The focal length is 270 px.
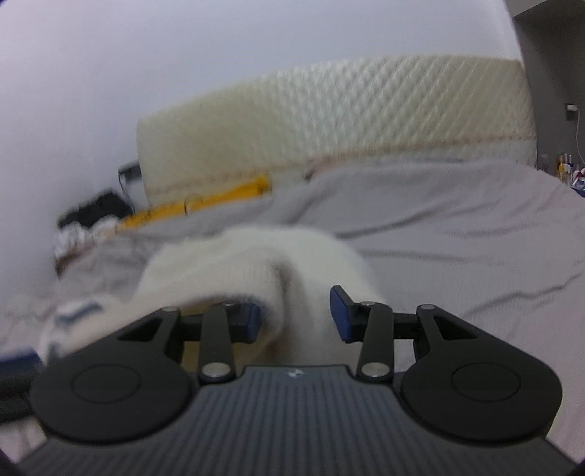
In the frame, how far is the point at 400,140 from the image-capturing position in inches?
35.35

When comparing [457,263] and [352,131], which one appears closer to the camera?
[457,263]

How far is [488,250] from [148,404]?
20.25 inches

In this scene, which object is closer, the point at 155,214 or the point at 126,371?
the point at 126,371

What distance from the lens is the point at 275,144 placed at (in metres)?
0.983

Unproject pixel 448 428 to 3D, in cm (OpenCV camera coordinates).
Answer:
(2.8, 3.8, 3.4)

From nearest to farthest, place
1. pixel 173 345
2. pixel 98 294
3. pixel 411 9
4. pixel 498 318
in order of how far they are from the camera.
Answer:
pixel 173 345 < pixel 498 318 < pixel 98 294 < pixel 411 9

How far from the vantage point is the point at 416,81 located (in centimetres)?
82.9

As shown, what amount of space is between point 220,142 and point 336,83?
19.53 inches

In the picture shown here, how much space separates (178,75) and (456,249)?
124.0 cm

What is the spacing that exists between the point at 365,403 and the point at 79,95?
179.9cm

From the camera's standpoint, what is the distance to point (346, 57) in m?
0.916

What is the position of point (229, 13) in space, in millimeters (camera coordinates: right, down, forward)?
(-300, -931, 913)

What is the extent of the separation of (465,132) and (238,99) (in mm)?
872

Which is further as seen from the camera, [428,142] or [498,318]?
[428,142]

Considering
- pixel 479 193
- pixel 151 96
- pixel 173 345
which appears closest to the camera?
pixel 173 345

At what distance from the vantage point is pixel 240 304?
3.86 inches

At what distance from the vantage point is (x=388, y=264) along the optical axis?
1.426ft

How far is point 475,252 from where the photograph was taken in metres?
0.405

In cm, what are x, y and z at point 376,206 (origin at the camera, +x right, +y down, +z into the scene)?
(19.4, -4.4, 64.9)

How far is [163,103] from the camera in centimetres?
106.5

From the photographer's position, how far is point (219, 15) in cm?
91.8

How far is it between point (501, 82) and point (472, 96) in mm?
182
